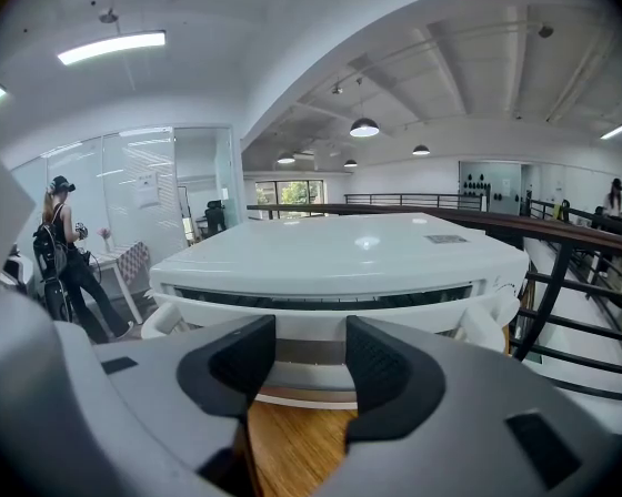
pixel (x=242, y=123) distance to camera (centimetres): 240
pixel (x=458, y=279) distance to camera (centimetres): 12
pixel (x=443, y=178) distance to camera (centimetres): 430
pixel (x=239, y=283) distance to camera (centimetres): 14
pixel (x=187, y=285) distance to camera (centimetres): 15
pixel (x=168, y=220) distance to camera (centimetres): 218
